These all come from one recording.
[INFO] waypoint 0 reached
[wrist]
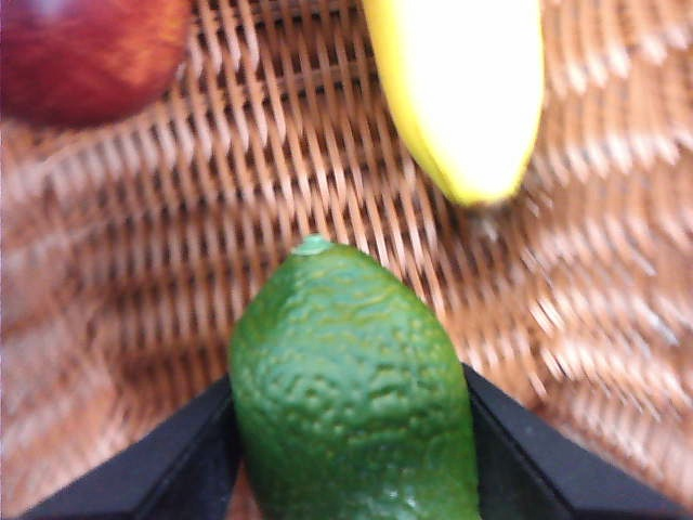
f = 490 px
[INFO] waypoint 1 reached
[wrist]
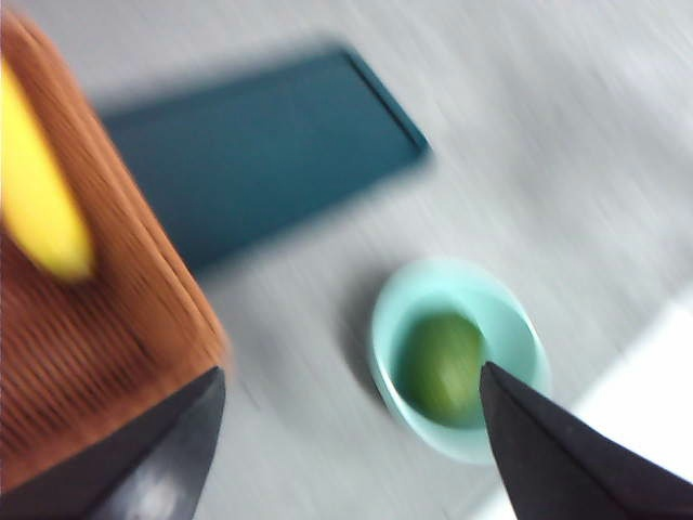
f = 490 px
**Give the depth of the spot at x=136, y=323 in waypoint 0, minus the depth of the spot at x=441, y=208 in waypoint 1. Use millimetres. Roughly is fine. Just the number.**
-272

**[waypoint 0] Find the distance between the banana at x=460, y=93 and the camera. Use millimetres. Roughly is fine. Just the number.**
118

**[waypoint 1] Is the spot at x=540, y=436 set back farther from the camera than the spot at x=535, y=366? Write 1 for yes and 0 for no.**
0

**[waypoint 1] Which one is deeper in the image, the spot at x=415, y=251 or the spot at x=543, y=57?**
spot at x=543, y=57

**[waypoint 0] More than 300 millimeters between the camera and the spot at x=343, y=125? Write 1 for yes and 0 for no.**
0

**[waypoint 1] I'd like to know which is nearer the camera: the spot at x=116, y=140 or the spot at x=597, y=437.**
spot at x=597, y=437

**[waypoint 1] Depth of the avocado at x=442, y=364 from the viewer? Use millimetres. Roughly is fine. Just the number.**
316

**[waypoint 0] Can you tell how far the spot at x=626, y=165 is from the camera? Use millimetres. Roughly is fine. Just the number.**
119

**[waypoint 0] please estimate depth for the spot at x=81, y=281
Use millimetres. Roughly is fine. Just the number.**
152

